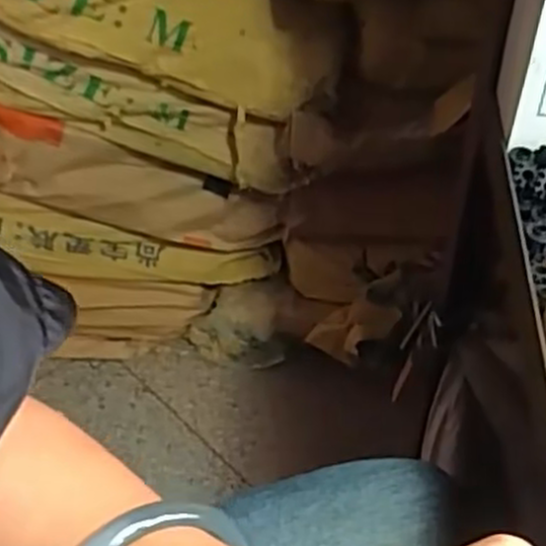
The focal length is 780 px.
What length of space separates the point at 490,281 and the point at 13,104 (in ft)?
2.573

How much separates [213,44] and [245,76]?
5.3 cm

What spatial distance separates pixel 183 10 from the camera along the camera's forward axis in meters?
1.077

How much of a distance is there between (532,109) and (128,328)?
1.074 metres

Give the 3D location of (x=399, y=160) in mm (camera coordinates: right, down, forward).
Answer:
(181, -156, 1122)

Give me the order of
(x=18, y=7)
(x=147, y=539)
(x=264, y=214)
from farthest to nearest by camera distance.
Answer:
(x=264, y=214) > (x=18, y=7) > (x=147, y=539)

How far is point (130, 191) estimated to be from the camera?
1303 mm

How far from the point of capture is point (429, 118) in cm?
107.6

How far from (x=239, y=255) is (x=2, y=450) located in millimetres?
1095

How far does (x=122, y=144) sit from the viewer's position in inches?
49.72

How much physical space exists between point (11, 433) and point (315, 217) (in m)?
0.991

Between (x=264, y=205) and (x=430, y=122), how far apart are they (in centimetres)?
32.4

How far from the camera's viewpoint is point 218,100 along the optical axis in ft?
3.637

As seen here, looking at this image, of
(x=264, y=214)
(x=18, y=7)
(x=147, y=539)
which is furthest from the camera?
(x=264, y=214)

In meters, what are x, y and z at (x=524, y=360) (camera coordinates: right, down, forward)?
(0.252, 0.087, 0.751)

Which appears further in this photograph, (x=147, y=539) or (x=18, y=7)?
(x=18, y=7)

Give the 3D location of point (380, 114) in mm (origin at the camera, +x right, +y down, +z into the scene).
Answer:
(154, -217, 1117)

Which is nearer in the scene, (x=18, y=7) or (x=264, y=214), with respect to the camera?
(x=18, y=7)

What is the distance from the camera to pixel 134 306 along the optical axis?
1.449 m

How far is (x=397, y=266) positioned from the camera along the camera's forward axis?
4.257 ft

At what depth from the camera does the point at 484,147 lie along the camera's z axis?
2.037ft

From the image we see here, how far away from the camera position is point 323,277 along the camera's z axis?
135.0 cm
